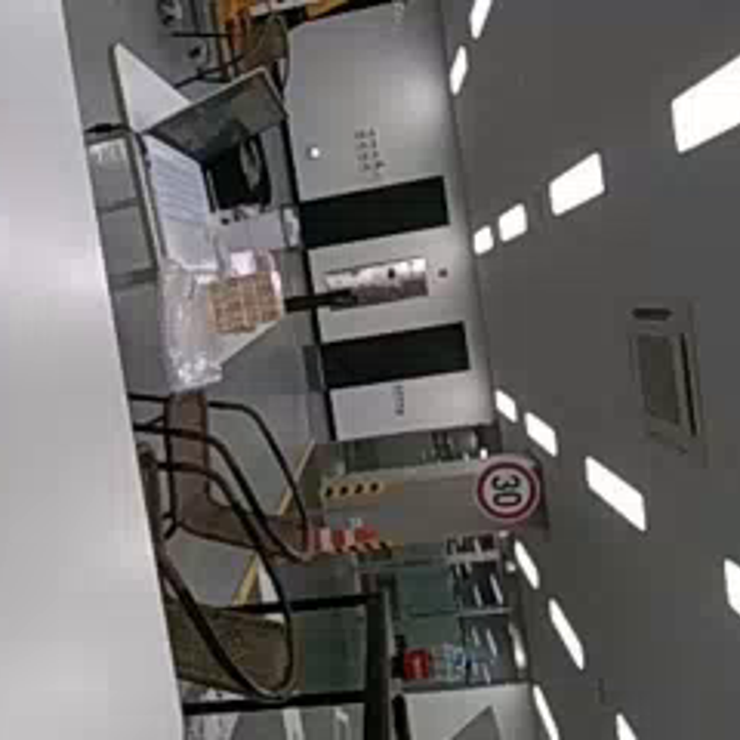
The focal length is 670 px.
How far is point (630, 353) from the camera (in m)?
4.47
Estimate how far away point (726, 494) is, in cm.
351.9
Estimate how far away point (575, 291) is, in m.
5.61
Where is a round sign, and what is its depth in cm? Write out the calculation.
Position in the image: (510, 482)
Endpoints: (508, 457), (508, 522)
Apparent size = 522 - 457 = 65 px
Actual size ≈ 46.6 cm
Depth = focal length · actual size / apparent size = 670 · 46.6 / 65 = 480.3 cm
